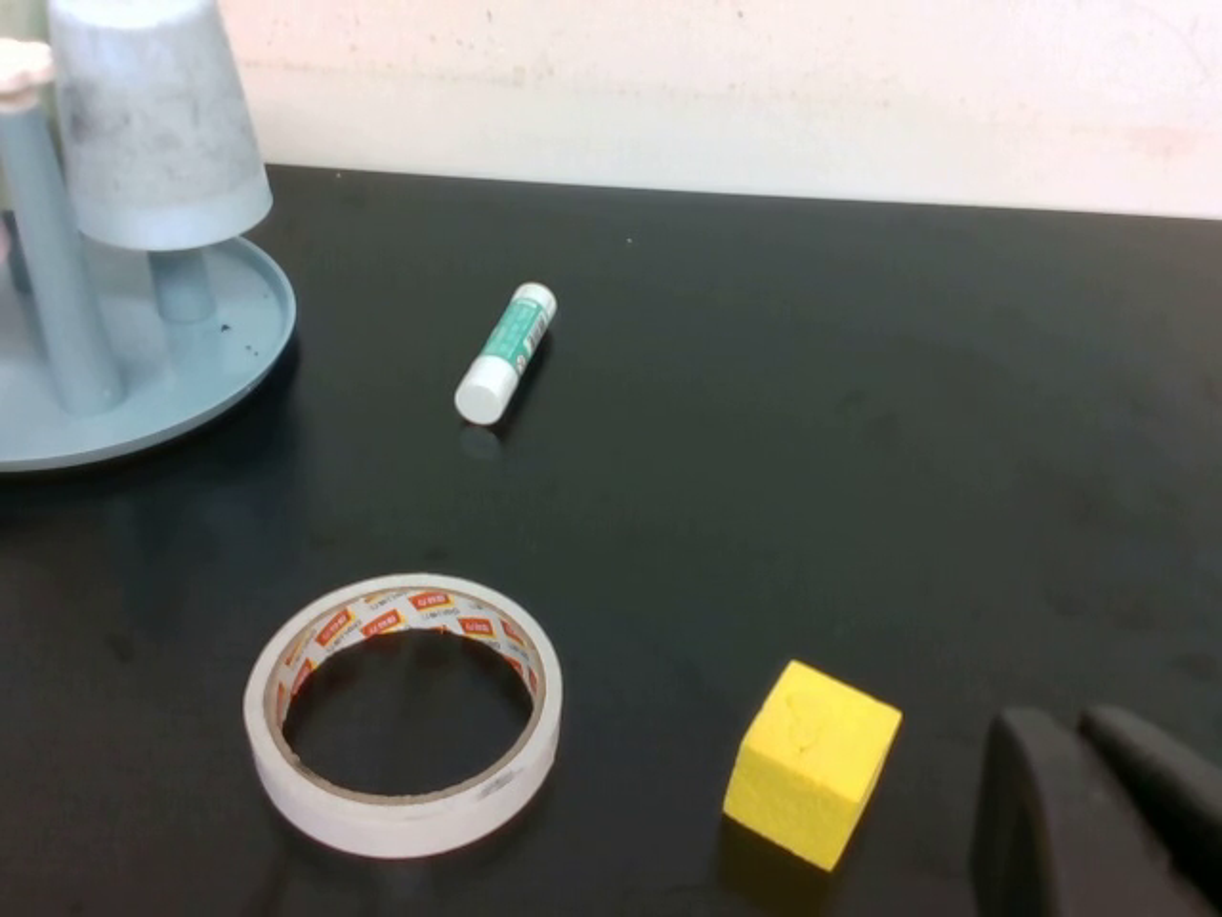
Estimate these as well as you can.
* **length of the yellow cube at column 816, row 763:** 50 millimetres
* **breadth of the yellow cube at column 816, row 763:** 35 millimetres
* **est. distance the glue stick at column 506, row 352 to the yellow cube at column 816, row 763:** 231 millimetres
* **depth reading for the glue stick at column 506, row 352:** 479 millimetres
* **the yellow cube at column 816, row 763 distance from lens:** 313 millimetres
